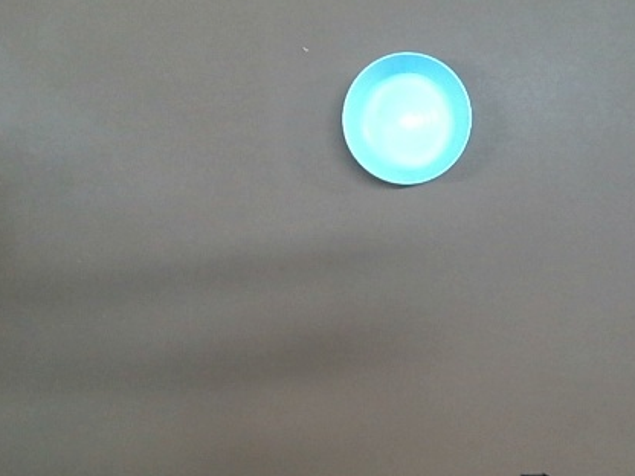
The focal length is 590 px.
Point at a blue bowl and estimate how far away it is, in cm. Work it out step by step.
Pixel: (406, 116)
Edge pixels: (406, 52), (406, 183)
Size in pixels = 183 − 52 = 131 px
Physical size ≈ 12.5 cm
Distance from the camera = focal length × physical size / size in pixels = 590 × 12.5 / 131 = 56.3 cm
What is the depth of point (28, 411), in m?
0.66
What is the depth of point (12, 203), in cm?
62.2
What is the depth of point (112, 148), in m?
0.61
